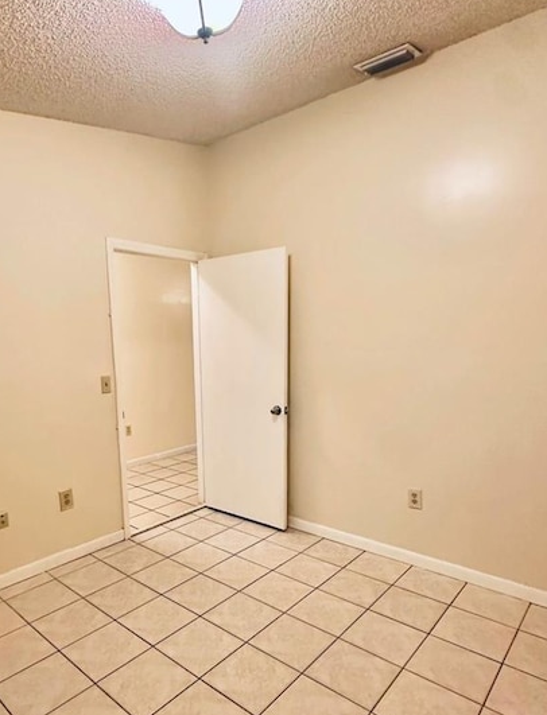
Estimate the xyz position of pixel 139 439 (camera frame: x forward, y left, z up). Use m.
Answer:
(4.95, 1.55, -0.96)

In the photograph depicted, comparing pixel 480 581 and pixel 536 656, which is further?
pixel 480 581

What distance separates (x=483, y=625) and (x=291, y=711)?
1077 mm

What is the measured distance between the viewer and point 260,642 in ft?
6.29

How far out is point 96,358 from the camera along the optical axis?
289 cm

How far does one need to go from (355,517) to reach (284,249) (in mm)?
1805

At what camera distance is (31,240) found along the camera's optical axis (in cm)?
261

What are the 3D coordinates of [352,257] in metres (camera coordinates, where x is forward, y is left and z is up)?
(2.92, -0.45, 0.57)

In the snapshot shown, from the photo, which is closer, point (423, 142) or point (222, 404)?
point (423, 142)

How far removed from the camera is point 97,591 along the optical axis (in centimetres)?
231

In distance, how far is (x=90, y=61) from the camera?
228 centimetres

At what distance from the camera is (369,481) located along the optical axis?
112 inches

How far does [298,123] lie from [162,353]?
289cm

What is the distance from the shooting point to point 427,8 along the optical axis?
2.24 meters

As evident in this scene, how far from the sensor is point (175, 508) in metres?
3.59

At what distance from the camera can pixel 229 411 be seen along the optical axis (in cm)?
340

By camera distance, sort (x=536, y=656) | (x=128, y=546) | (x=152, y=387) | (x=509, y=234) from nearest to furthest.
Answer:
(x=536, y=656) < (x=509, y=234) < (x=128, y=546) < (x=152, y=387)

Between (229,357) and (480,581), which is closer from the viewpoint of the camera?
(480,581)

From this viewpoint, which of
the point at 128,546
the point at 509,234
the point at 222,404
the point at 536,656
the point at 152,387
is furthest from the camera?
the point at 152,387

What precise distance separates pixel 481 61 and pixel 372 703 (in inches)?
113

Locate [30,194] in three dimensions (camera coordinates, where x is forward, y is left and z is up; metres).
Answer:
(2.62, 1.42, 0.92)

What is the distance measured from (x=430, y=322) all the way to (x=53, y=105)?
241cm

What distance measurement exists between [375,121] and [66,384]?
236 centimetres
